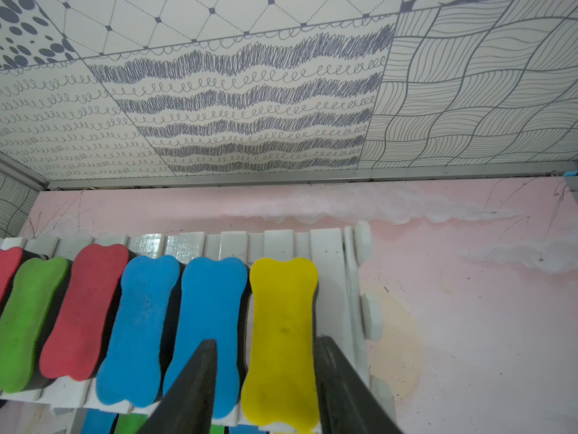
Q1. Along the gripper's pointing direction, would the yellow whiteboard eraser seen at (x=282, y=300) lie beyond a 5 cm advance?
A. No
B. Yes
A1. A

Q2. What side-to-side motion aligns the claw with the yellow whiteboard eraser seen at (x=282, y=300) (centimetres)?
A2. right 0.9 cm

